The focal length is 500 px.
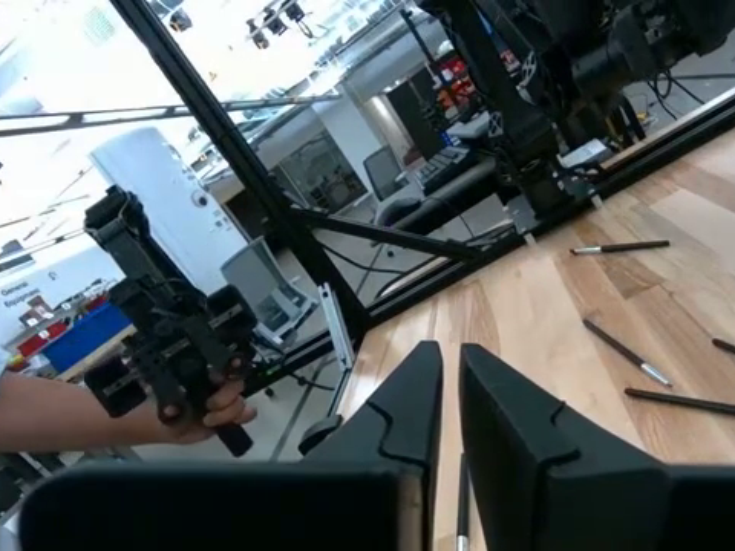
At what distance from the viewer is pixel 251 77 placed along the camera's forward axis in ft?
17.036

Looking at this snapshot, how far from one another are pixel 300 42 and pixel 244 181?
4.958 meters

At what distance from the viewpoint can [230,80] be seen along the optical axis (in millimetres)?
5173

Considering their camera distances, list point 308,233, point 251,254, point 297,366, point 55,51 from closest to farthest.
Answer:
point 308,233
point 297,366
point 251,254
point 55,51

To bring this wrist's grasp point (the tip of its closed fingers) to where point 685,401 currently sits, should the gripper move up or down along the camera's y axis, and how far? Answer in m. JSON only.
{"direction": "down", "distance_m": 0.063}

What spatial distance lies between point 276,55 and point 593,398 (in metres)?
5.462

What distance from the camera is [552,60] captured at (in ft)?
1.654

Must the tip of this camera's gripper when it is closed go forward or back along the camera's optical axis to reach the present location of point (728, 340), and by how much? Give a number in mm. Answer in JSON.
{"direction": "forward", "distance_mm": 223}

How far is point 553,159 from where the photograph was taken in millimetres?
704

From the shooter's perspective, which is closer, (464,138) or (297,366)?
(297,366)

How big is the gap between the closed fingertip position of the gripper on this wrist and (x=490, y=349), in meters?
0.440

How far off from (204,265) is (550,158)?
3.306 meters

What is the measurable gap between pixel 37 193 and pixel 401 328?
4.648m

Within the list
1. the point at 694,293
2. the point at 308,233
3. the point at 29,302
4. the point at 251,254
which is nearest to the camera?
the point at 694,293

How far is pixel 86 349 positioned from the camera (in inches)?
131.20

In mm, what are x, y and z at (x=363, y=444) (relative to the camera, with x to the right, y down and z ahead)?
(0, 21, 63)

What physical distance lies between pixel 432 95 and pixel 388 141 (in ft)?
2.510

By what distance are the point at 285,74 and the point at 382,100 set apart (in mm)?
1030

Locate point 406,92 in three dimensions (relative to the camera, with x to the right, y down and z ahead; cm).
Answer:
(38.1, -173.8, 473.0)

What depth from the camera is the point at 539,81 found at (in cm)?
52.7

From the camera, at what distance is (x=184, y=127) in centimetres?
428.5

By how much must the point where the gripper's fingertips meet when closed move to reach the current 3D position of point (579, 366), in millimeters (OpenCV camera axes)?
(161, 58, 301)

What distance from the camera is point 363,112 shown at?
17.486ft

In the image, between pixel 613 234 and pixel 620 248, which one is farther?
pixel 613 234

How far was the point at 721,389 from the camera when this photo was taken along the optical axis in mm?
300

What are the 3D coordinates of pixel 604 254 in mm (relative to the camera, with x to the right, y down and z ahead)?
(272, -24, 553)

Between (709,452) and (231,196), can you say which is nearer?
(709,452)
